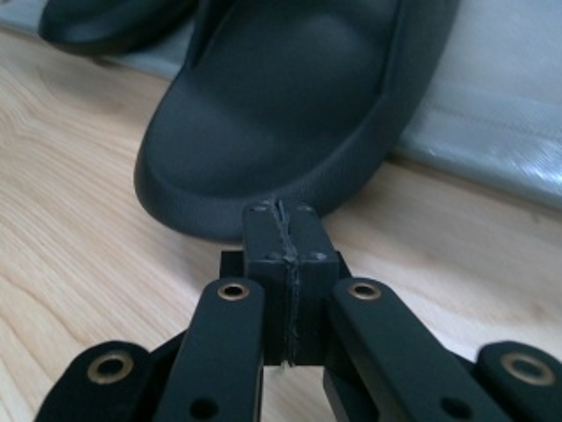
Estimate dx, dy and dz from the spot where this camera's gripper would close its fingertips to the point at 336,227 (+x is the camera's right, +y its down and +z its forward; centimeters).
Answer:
(2.3, 0.0, 3.6)

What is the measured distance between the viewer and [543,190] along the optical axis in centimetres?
13.8

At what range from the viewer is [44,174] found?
0.19m

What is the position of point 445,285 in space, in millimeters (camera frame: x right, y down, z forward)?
(54, 25, 132)

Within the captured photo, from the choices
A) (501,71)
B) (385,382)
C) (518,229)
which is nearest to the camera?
(385,382)

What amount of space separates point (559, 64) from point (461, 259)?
101 mm

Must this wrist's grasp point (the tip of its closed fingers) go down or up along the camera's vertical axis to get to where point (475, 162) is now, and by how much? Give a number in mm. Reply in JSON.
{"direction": "up", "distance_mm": 24}

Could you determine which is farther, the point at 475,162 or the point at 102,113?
the point at 102,113

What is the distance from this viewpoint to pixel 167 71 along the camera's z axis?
0.21 m

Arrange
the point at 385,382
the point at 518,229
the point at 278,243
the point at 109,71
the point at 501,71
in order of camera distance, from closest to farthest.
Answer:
the point at 385,382, the point at 278,243, the point at 518,229, the point at 501,71, the point at 109,71

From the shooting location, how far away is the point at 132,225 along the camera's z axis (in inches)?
6.44

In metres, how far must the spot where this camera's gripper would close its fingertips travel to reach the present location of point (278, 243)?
0.03

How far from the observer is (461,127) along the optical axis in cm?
15.9

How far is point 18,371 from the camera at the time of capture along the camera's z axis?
13.5cm

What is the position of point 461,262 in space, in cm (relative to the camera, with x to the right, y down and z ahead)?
(6.0, 1.8, 13.5)

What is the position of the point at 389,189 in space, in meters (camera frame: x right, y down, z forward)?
(0.042, -0.009, 0.155)

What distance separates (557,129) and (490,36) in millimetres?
61

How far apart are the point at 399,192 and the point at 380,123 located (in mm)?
40

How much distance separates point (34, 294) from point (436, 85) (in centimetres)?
19.6

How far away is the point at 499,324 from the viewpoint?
0.404 ft

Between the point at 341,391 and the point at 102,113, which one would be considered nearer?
the point at 341,391

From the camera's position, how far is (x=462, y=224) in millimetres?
143

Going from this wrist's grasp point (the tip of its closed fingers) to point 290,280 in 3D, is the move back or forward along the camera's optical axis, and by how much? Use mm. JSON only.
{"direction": "back", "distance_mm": 37}

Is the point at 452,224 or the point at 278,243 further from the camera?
the point at 452,224

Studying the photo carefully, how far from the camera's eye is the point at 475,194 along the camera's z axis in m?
0.15

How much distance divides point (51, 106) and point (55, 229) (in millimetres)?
96

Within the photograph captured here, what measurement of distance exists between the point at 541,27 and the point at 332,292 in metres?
0.18
